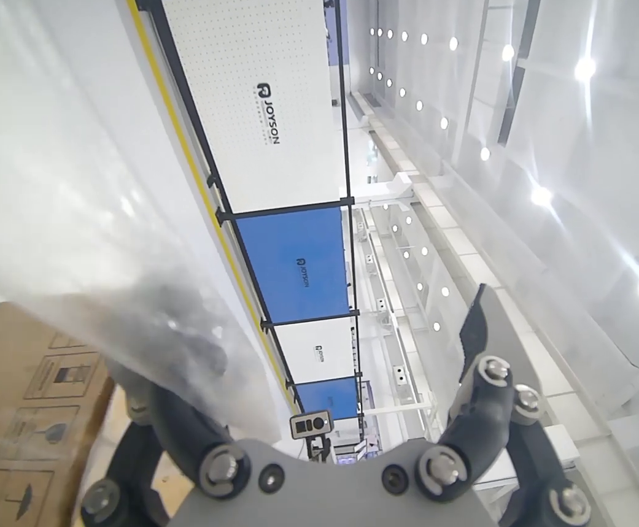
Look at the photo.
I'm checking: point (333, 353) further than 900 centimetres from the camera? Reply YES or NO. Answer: NO
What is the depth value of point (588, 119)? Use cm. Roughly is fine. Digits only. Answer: 466
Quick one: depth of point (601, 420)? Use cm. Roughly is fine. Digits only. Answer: 478
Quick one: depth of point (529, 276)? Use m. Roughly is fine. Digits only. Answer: 6.70
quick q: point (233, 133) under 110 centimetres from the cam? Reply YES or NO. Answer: NO
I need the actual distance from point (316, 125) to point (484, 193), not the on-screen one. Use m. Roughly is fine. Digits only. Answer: 7.51
